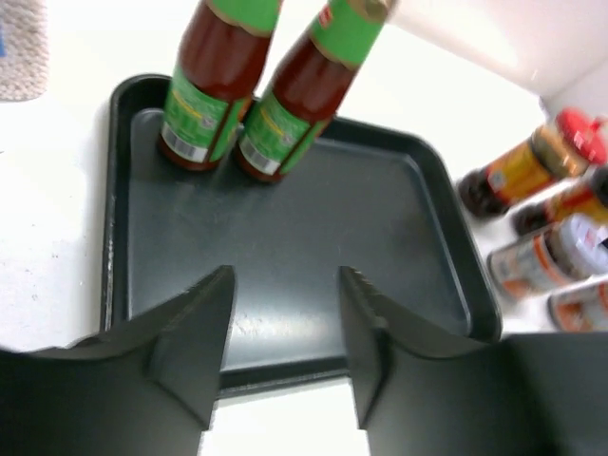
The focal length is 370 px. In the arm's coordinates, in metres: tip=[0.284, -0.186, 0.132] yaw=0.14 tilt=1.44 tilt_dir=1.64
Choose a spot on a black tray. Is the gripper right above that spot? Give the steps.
Black tray: pixel (368, 203)
Going straight down, the gripper lands at: (201, 343)
Error right in the image ≈ 0.145 m
Error up in the image ≈ 0.153 m
Image right, in the arm's axes = (cos(yaw), sin(yaw)) = (cos(0.14), sin(0.14)) = (0.990, 0.140)
Image up, in the arm's axes = (-sin(yaw), cos(yaw)) = (-0.140, 0.990)
Move = error right × image right + error up × image up = 0.145 × (0.990, 0.140) + 0.153 × (-0.140, 0.990) = (0.122, 0.172) m
Target = tip + move = (0.284, -0.186) + (0.122, 0.172) = (0.406, -0.014) m
Length of the move = √(0.122² + 0.172²) = 0.211 m
Lined up (within 0.02 m)? 0.211 ≥ 0.02, so no
